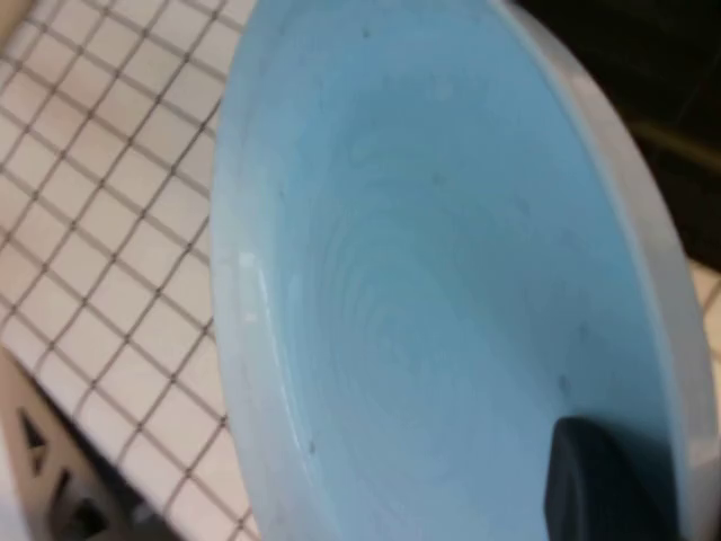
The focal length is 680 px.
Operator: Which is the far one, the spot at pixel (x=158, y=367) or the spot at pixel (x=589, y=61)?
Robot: spot at pixel (x=158, y=367)
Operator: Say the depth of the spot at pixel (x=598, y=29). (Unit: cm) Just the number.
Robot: 36.3
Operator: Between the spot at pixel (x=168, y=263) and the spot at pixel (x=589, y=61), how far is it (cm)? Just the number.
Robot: 27.7
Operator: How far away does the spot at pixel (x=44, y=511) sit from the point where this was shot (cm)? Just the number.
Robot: 43.7
